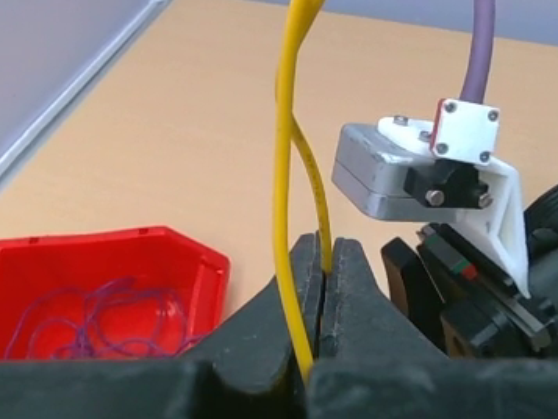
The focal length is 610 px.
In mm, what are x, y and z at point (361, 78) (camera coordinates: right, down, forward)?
(94, -148, 681)

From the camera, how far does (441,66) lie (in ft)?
2.209

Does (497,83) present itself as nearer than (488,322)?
No

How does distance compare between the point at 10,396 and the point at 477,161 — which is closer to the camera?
the point at 10,396

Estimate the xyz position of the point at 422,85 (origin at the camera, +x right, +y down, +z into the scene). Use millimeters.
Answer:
(160, -138, 660)

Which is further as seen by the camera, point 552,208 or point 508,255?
point 552,208

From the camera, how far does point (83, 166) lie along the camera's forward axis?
26.14 inches

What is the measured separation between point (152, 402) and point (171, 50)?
30.36 inches

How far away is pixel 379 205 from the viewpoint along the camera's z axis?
0.202 m

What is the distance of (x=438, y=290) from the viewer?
0.803 feet

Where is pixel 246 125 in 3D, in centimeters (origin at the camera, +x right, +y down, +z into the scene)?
(-3.4, -9.0, 66.4)

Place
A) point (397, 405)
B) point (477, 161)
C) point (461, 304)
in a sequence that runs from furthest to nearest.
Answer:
point (461, 304) → point (477, 161) → point (397, 405)

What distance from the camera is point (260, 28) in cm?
76.7

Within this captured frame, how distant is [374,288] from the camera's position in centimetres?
10.5

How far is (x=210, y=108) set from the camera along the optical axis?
68.9 cm

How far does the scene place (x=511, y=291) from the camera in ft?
0.705

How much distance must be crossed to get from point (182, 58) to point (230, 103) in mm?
112

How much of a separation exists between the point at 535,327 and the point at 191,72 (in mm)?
598

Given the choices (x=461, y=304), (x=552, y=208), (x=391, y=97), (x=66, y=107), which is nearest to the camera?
(x=461, y=304)

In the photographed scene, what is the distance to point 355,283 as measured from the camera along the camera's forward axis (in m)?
0.108

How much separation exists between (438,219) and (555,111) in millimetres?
467

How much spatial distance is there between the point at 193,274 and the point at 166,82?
0.964ft

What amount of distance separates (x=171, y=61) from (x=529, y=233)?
594 millimetres
